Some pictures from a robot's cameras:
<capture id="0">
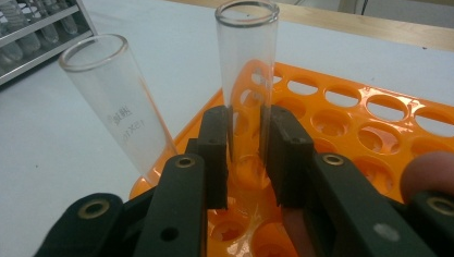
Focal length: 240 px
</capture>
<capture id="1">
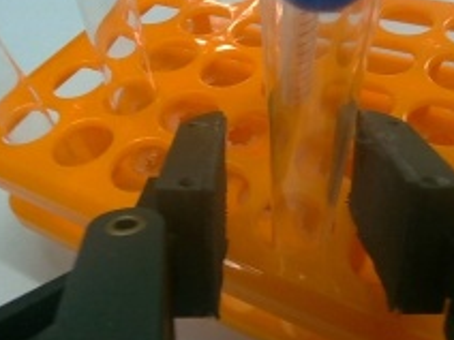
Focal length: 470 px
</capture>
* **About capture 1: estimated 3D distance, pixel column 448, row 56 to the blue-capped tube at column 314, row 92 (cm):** 10.2
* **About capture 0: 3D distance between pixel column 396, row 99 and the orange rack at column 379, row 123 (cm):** 2.3
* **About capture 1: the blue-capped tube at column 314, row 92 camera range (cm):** 5.8
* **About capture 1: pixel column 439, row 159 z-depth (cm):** 7.6
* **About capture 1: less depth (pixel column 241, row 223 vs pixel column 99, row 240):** pixel column 99, row 240
